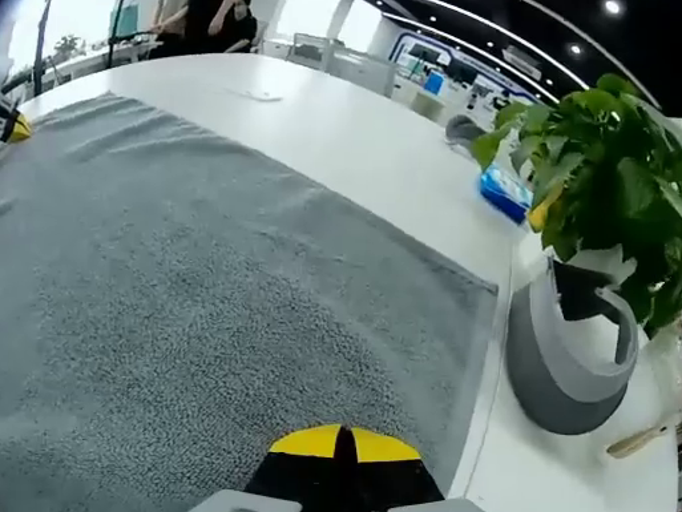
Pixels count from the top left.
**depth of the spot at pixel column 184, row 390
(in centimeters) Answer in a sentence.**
The spot at pixel column 184, row 390 is at a depth of 9.5 cm.

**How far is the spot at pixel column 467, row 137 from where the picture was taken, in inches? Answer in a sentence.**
The camera is separated from the spot at pixel column 467, row 137 by 24.2 in.

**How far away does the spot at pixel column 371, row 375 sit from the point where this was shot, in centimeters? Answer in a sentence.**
The spot at pixel column 371, row 375 is at a depth of 13.0 cm.

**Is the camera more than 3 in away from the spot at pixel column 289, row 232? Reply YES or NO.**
YES

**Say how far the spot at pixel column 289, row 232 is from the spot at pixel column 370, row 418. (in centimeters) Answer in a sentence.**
distance from the spot at pixel column 289, row 232 to the spot at pixel column 370, row 418 is roughly 12.5 cm

